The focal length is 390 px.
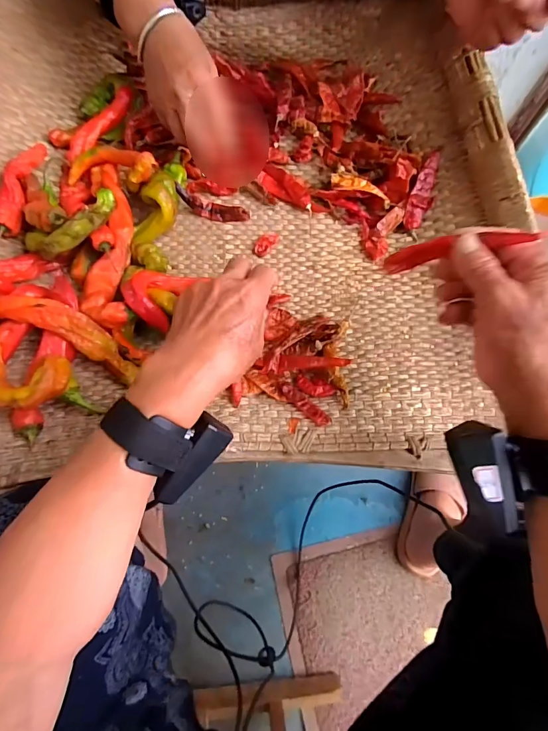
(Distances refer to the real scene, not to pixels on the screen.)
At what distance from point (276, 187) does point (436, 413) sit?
31.9 cm

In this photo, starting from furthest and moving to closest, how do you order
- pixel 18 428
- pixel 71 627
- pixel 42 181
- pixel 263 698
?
pixel 263 698, pixel 42 181, pixel 18 428, pixel 71 627

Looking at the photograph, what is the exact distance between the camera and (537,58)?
689 millimetres

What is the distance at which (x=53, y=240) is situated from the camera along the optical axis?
1.210ft

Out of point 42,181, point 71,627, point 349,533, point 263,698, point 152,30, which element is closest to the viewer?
point 71,627

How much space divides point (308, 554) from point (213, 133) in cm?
65.7

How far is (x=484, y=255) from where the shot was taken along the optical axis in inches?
10.33

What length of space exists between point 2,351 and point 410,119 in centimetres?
53.0

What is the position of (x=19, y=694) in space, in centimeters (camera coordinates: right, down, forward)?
(-12.8, 16.5, 19.4)

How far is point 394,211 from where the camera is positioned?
45.4cm

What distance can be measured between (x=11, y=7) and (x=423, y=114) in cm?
49.3

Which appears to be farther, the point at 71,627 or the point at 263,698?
the point at 263,698

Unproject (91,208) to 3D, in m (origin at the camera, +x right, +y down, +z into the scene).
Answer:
(-0.171, -0.147, 0.361)

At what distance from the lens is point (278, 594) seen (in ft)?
2.166

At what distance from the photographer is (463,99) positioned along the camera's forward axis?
1.435ft

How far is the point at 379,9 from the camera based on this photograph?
0.521m

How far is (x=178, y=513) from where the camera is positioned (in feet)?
2.306

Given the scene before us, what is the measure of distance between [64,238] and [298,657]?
2.281ft

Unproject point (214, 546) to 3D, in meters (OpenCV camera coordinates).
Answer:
(-0.106, 0.322, 0.689)

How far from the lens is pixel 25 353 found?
14.69 inches

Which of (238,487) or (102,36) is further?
(238,487)

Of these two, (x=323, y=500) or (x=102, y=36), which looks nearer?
(x=102, y=36)

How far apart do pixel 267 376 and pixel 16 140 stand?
0.384 meters
